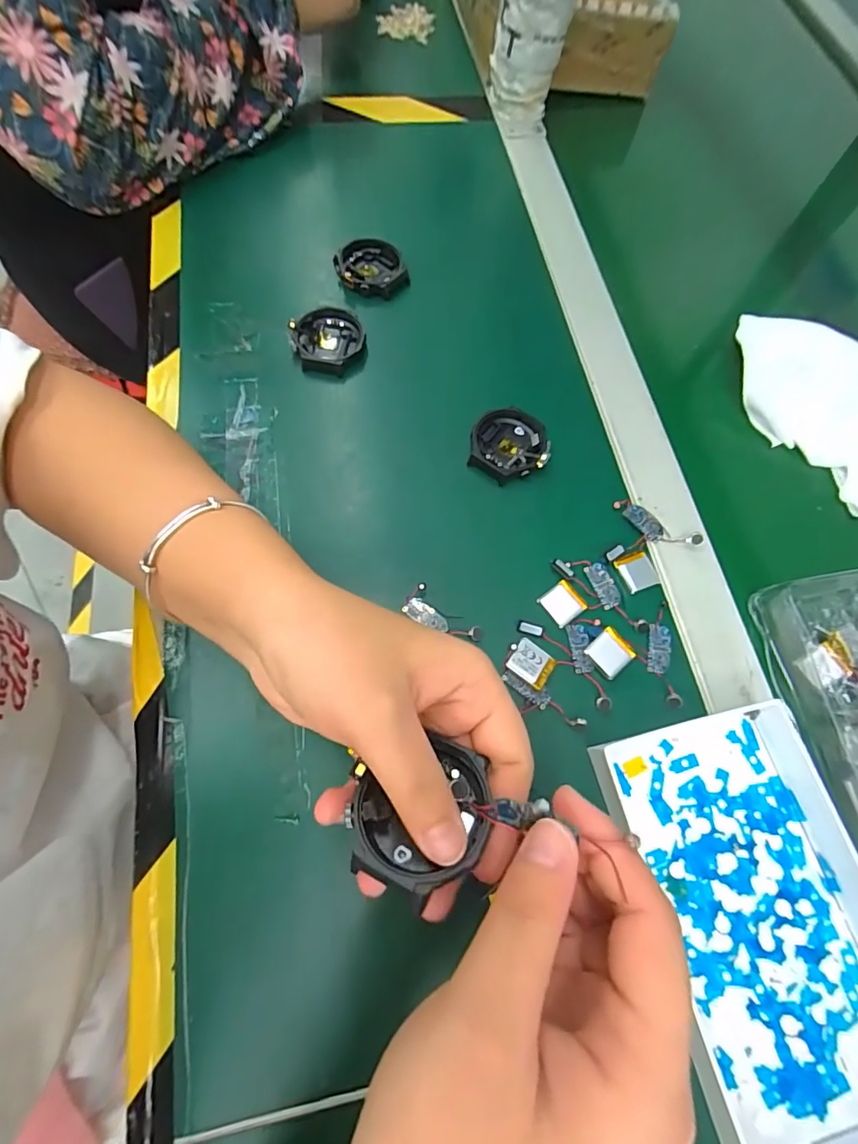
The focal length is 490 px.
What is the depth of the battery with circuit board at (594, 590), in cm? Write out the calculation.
Endpoints: (552, 560), (648, 628)
Real span ~ 6.9 cm
Apparent span = sqrt((648 - 552)**2 + (628 - 560)**2) = 118 px
Depth = focal length * real span / apparent span = 490 * 6.9 / 118 = 28.7 cm
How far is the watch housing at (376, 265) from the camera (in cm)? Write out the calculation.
Endpoints: (335, 270), (407, 270)
Real span ~ 5.5 cm
Apparent span = 407 - 335 = 72 px
Depth = focal length * real span / apparent span = 490 * 5.5 / 72 = 37.4 cm
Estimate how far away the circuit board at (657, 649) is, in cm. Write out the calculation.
Endpoints: (661, 624), (657, 675)
Real span ~ 3.0 cm
Apparent span = sqrt((661 - 657)**2 + (675 - 624)**2) = 51 px
Depth = focal length * real span / apparent span = 490 * 3.0 / 51 = 28.8 cm
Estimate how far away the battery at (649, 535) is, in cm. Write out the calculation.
Endpoints: (606, 557), (704, 537)
Real span ~ 6.1 cm
Apparent span = sqrt((704 - 606)**2 + (557 - 537)**2) = 100 px
Depth = focal length * real span / apparent span = 490 * 6.1 / 100 = 29.9 cm
